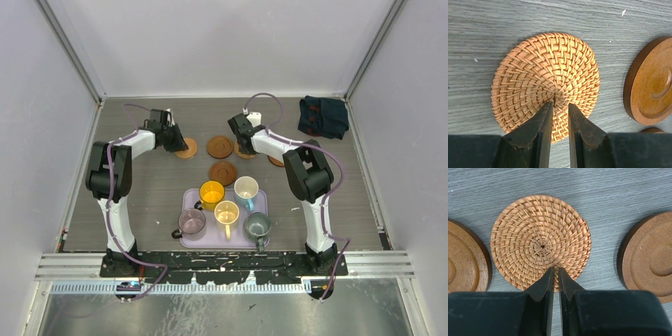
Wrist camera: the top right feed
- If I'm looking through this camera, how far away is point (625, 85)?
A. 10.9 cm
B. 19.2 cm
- B. 19.2 cm
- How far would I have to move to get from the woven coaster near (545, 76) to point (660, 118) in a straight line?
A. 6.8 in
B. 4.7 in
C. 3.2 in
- A. 6.8 in
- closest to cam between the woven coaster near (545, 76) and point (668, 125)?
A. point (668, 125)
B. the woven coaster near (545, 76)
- B. the woven coaster near (545, 76)
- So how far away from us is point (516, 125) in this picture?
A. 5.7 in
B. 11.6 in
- A. 5.7 in
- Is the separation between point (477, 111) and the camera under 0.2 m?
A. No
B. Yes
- B. Yes
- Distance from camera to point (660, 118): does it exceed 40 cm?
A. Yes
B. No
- B. No
